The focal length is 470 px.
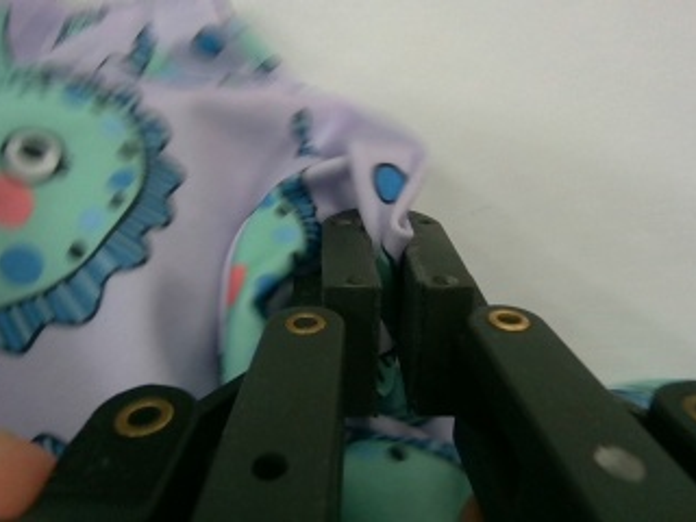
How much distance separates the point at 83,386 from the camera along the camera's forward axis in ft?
0.334

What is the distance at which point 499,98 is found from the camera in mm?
153

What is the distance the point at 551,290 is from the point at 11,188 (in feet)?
0.479

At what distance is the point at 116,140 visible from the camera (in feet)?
0.438

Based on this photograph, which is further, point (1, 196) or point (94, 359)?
point (1, 196)

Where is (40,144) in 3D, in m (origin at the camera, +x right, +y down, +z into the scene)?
(-0.089, -0.034, 0.135)

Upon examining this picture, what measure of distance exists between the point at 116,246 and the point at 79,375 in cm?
3.1

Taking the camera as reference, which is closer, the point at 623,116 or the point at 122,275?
the point at 122,275

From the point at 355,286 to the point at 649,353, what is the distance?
0.078 m

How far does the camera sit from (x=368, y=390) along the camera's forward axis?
0.083m

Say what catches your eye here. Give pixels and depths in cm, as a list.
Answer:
- cloth [101,218]: 12.0 cm

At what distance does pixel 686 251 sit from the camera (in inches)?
4.82

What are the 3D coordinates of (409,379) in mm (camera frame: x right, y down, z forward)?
(11, 21, 83)

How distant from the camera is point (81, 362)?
0.339ft

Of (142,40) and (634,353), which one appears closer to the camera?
(634,353)

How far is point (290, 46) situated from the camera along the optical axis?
17.3cm

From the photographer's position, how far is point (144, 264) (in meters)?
0.112
